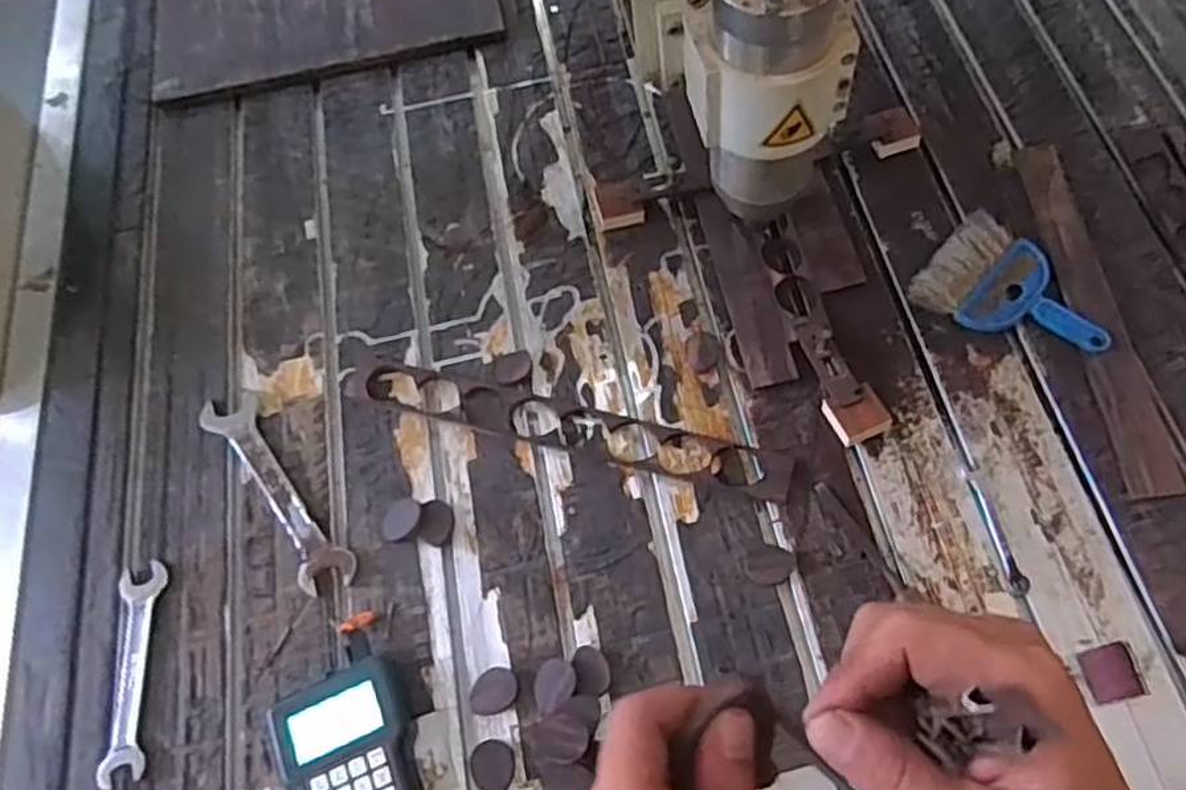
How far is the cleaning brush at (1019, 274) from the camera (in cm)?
81.8
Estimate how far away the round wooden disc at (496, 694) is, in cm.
68.7
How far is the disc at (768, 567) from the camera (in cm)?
71.7
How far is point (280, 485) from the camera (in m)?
0.773
